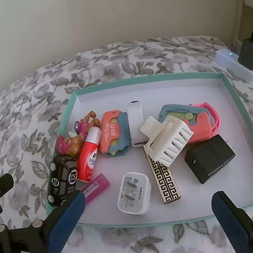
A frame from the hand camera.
- the black charger at (210, 162) z distance from camera: 14.6 cm.
- nearer of the gold patterned bar at (165, 182) and the teal-rimmed white tray at (144, 79): The gold patterned bar.
- estimated 3D distance, the spot at (74, 151) to the black toy car at (61, 180): 4.6 cm.
- true distance the white charger at (132, 196) to the black adapter at (249, 54): 34.0 cm.
- depth to the black toy car at (61, 180): 16.1 cm.
